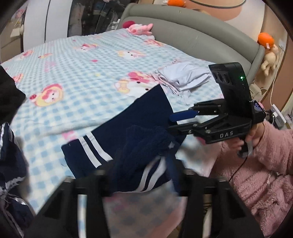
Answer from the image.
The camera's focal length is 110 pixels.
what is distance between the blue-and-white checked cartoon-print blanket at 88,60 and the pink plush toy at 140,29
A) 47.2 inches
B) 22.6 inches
B) 22.6 inches
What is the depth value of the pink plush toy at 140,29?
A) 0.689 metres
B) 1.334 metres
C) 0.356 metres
A) 0.689 metres
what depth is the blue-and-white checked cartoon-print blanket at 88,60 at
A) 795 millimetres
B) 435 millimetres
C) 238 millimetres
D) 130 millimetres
B) 435 millimetres
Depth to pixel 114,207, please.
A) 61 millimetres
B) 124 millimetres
B) 124 millimetres
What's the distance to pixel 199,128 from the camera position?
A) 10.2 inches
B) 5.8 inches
B) 5.8 inches
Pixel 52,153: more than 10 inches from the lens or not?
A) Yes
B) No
B) No
